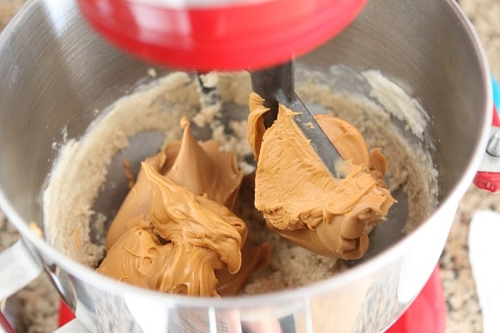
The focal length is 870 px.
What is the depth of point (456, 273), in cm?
49.7
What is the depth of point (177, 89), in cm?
50.0
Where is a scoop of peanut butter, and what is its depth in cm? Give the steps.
Pixel: (183, 224)
Edges: (170, 292), (188, 122)
Size in the image = sqrt((188 - 170)^2 + (292 - 122)^2) = 171 px
Real size ≈ 8.5 cm
Depth = focal length * real size / size in the image = 870 * 8.5 / 171 = 43.2 cm
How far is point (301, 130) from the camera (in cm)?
41.5
